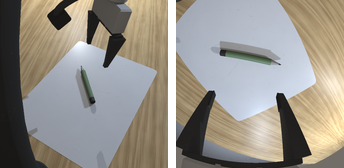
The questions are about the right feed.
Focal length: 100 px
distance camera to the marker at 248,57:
205mm
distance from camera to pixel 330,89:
273mm
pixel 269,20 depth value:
181mm
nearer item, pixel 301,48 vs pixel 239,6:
Pixel 239,6
